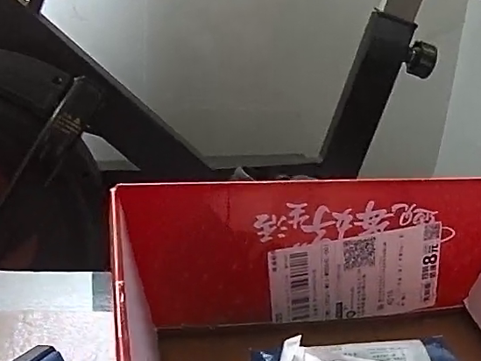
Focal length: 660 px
Q: Taking the white label at x=381, y=273 as the fixed target, in which direction, right or left, must the exercise bike at x=2, y=95 travel within the frame?
A) left
B) right
A: B
Q: Looking from the white label at x=381, y=273 in the image, is the exercise bike at x=2, y=95 up or down?
A) up
B) down
A: A
Q: The exercise bike at x=2, y=95 is the target. Does the white label at x=381, y=273 need to go farther from the camera or closer to it to reach it? Select one.
A) closer
B) farther
A: B
